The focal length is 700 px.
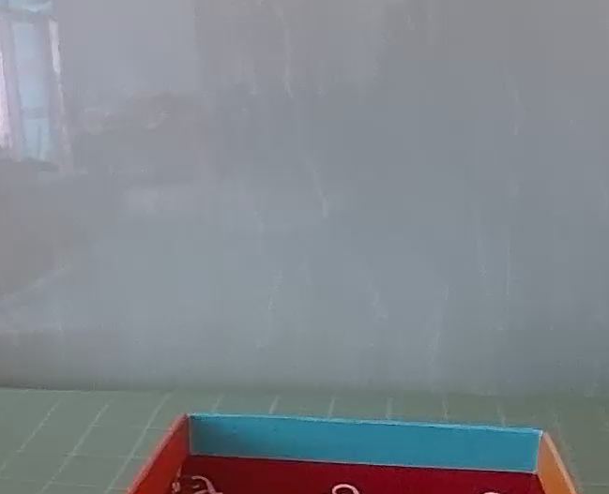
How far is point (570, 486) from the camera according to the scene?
0.24m

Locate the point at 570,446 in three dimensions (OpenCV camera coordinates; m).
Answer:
(0.164, 0.110, 0.393)

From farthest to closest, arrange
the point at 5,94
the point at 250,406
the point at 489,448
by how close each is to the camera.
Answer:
1. the point at 5,94
2. the point at 250,406
3. the point at 489,448

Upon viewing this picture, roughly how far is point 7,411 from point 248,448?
0.733 feet

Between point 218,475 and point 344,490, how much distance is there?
59mm

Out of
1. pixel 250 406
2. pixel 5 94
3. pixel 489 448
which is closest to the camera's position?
pixel 489 448

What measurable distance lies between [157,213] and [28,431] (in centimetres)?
17.7

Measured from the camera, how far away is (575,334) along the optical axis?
1.538ft

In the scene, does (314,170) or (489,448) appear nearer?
(489,448)

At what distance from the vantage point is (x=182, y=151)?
1.588 ft

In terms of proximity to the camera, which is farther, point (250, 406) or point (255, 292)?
point (255, 292)

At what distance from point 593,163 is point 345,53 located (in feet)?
0.58

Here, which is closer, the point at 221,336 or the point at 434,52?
the point at 434,52

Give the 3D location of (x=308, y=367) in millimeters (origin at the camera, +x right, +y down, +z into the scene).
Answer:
(3, 86, 497)

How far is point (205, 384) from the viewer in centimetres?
50.9

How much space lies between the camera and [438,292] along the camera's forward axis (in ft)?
1.57

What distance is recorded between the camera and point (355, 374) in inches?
19.43

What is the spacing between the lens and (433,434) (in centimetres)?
29.3

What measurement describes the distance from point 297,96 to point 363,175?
6.8 centimetres

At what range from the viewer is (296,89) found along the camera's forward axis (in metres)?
0.47

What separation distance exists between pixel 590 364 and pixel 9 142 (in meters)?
0.45

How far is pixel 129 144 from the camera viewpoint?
0.49 meters

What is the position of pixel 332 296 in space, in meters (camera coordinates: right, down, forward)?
(0.019, 0.034, 0.488)
